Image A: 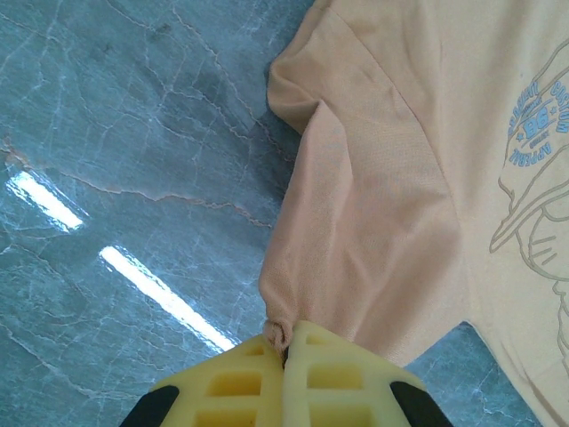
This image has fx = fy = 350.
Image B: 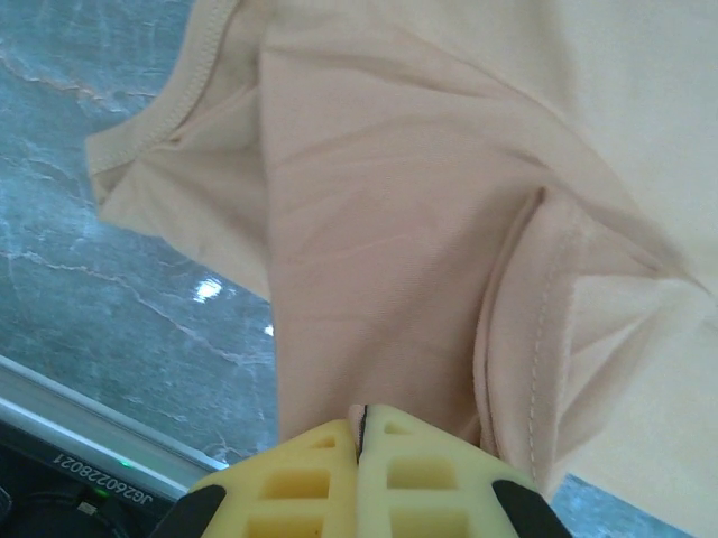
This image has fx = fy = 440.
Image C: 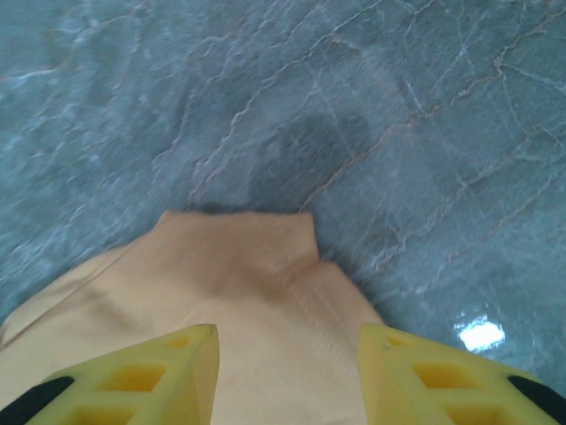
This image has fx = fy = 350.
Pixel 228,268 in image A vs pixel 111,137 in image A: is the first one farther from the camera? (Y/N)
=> Y
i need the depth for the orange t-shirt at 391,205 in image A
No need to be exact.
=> 181 millimeters
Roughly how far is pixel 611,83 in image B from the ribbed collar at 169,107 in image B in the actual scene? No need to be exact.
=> 163 millimeters
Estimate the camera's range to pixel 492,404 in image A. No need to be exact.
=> 259 millimeters
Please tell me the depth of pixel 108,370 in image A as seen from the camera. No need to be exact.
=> 178 millimeters
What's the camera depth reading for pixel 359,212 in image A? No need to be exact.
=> 180 millimeters
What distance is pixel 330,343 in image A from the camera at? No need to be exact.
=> 75 millimeters
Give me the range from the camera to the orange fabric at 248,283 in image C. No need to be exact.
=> 119 millimeters
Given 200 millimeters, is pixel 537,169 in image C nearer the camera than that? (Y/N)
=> Y
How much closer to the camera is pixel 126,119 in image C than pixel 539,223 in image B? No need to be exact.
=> 40 millimeters
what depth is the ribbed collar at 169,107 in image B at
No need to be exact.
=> 168 millimeters
